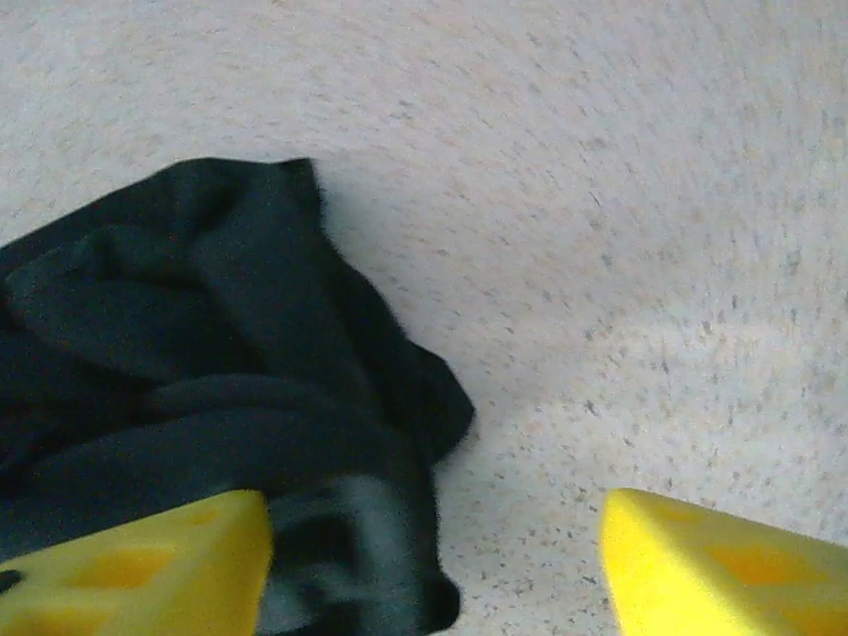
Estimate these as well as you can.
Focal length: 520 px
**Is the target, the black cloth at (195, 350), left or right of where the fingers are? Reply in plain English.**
It's left for the black cloth.

